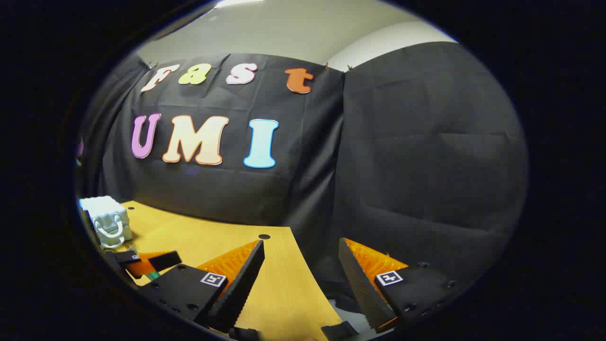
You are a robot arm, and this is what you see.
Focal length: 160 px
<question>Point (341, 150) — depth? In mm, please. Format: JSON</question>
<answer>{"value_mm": 975}</answer>
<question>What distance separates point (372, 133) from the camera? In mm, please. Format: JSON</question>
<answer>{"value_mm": 756}</answer>
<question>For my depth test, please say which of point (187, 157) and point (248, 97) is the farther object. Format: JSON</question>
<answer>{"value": "point (248, 97)"}</answer>
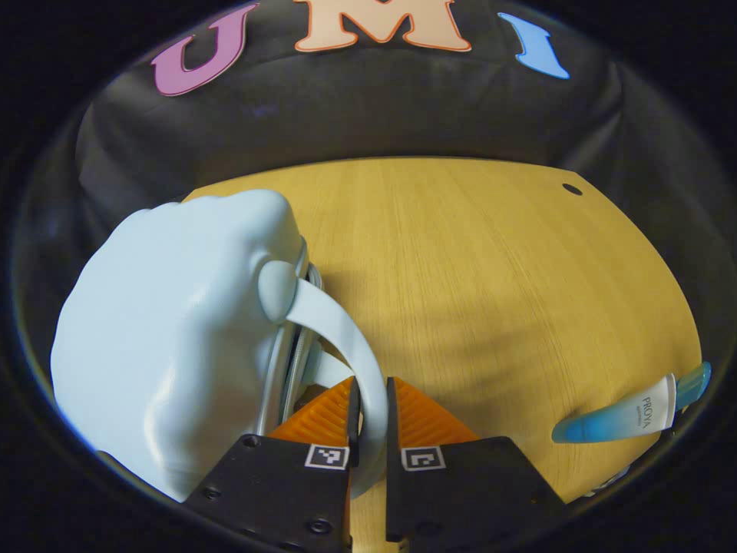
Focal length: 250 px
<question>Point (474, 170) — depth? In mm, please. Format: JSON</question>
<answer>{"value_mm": 455}</answer>
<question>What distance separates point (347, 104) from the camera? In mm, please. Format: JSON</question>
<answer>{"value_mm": 391}</answer>
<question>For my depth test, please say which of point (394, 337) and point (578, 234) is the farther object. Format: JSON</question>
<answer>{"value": "point (578, 234)"}</answer>
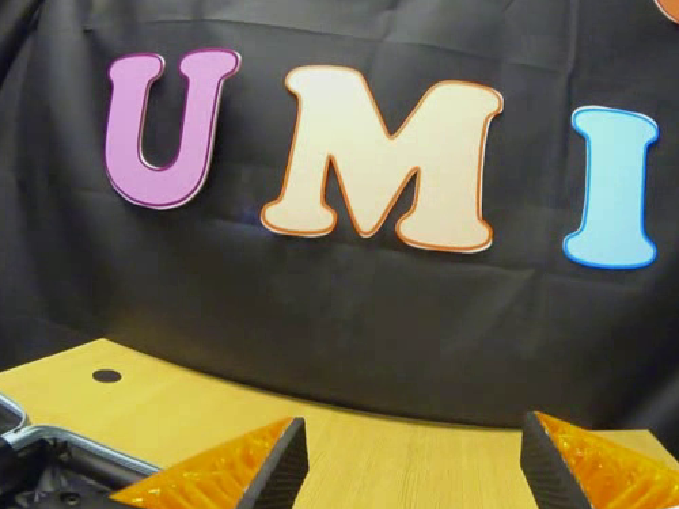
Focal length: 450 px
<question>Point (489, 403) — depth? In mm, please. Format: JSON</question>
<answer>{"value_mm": 704}</answer>
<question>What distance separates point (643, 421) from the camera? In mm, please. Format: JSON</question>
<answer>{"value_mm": 685}</answer>
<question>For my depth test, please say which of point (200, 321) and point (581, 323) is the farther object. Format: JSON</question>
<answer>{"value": "point (200, 321)"}</answer>
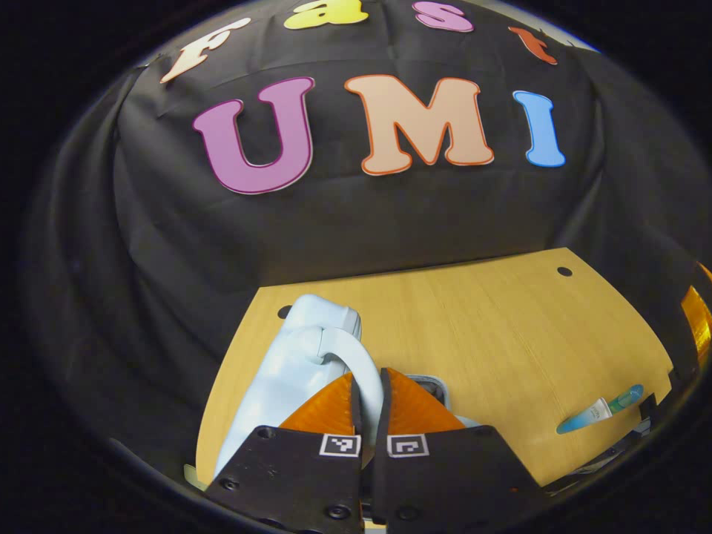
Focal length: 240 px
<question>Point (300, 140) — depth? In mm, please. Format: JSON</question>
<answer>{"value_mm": 452}</answer>
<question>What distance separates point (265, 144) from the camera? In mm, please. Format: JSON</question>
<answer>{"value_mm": 456}</answer>
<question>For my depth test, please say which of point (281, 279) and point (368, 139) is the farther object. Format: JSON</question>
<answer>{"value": "point (281, 279)"}</answer>
